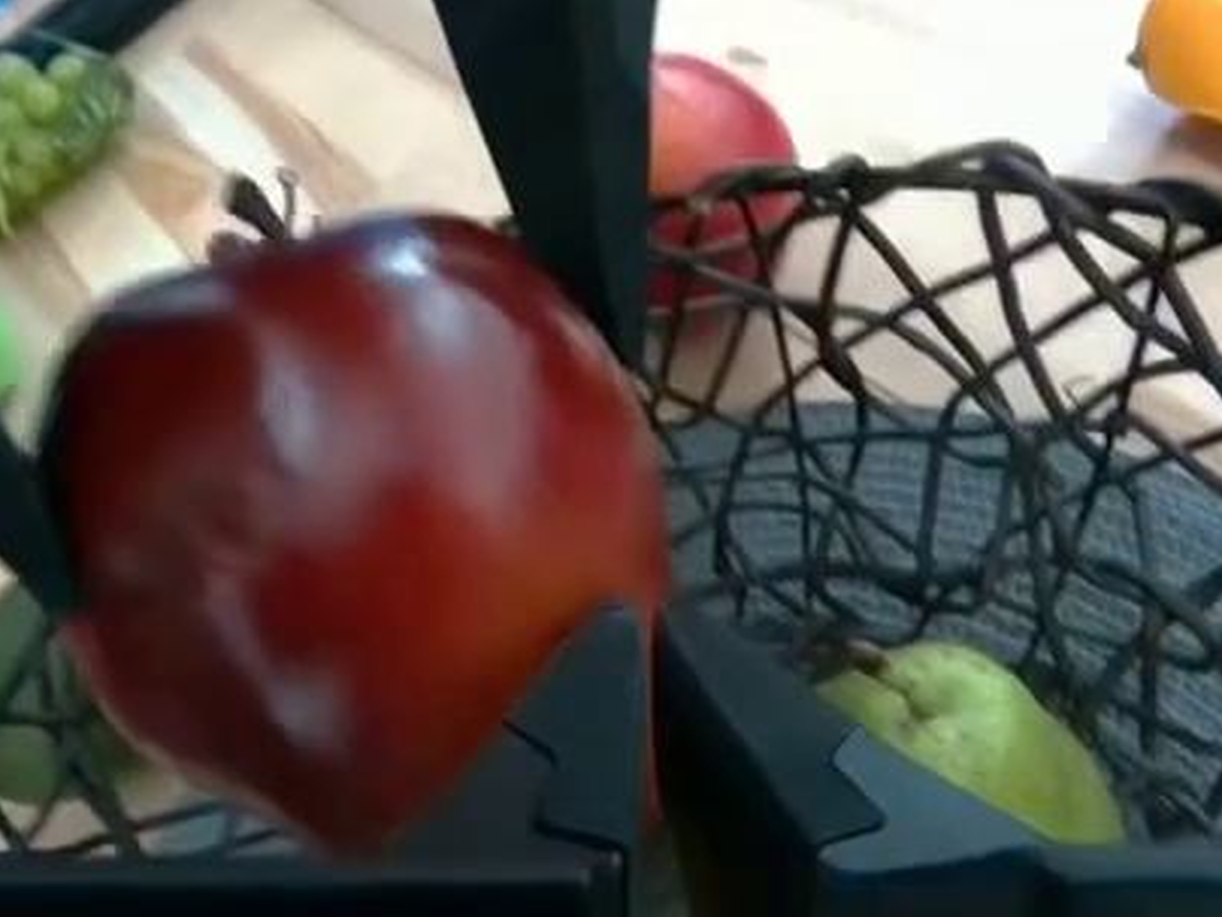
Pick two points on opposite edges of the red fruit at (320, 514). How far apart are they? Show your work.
Physical span ≈ 6.9 cm
Edge pixels: (101, 699), (569, 306)
Apparent span = √((569 - 101)² + (699 - 306)²) = 611 px
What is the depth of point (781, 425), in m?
0.281
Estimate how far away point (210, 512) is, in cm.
10.0
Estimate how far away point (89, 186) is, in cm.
52.9
